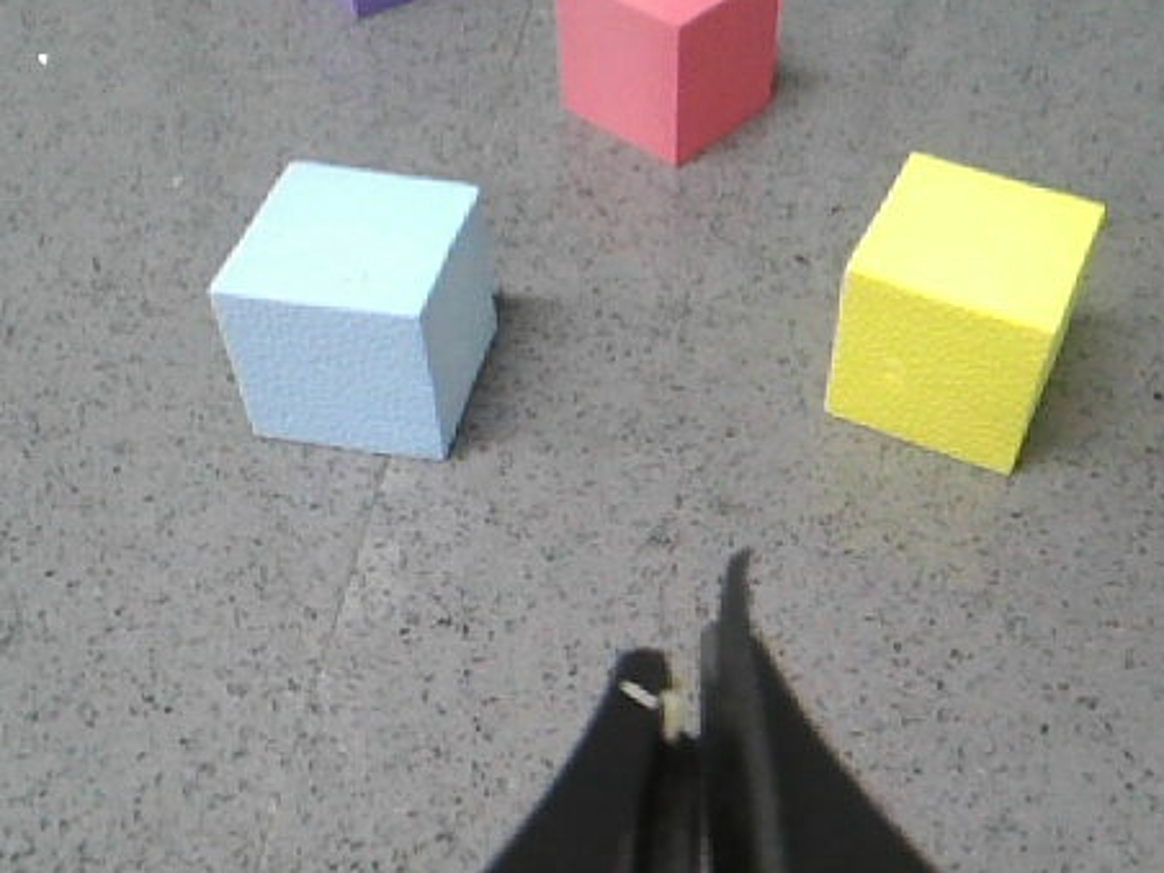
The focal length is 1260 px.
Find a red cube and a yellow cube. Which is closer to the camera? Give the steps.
Red cube: pixel (668, 34), depth ≈ 44.8 cm
Yellow cube: pixel (964, 310), depth ≈ 34.6 cm
Depths: 34.6 < 44.8
Closer to the camera: yellow cube
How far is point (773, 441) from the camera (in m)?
0.389
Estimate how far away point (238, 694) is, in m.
0.325
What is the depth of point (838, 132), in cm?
50.4
